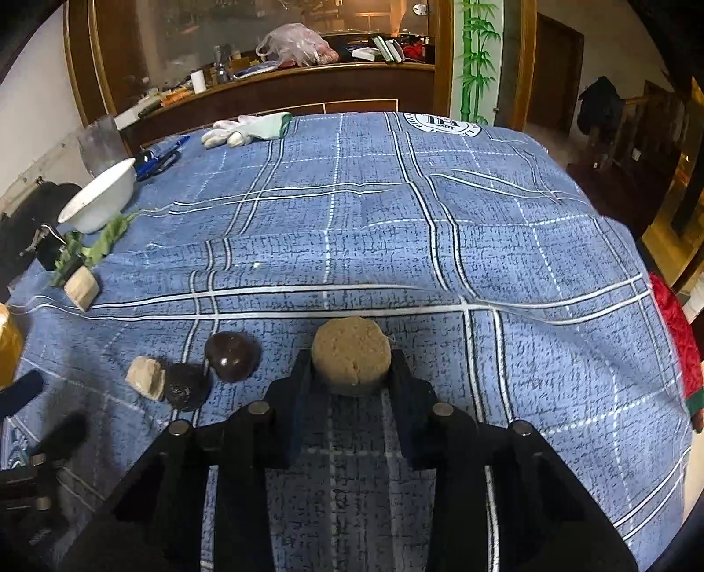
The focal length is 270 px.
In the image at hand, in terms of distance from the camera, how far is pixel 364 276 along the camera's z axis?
0.157m

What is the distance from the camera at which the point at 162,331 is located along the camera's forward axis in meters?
0.141

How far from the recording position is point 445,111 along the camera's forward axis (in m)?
0.605

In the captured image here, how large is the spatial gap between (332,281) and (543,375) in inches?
5.07

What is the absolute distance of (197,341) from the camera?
13.8 centimetres

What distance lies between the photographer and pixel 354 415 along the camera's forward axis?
113 mm

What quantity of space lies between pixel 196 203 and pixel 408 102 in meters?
0.641

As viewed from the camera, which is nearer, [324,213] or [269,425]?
[269,425]

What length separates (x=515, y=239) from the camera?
167 millimetres

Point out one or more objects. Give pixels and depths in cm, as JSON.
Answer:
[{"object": "round tan fruit slice", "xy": [351, 354], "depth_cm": 10.3}, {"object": "blue checked tablecloth", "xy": [352, 229], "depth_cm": 18.5}, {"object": "round white emblem", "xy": [442, 124], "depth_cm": 33.7}, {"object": "blue checked counter", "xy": [440, 247], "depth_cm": 16.8}]

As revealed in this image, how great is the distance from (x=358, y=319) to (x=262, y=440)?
0.210 ft

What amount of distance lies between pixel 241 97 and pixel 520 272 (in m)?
0.789

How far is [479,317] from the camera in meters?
0.125

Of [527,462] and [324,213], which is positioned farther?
[324,213]

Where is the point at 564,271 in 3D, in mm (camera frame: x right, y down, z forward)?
(153, -14, 147)

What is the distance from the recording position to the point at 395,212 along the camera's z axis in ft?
0.639

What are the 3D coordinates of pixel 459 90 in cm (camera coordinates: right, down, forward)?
(35.6, -64.4, 64.3)
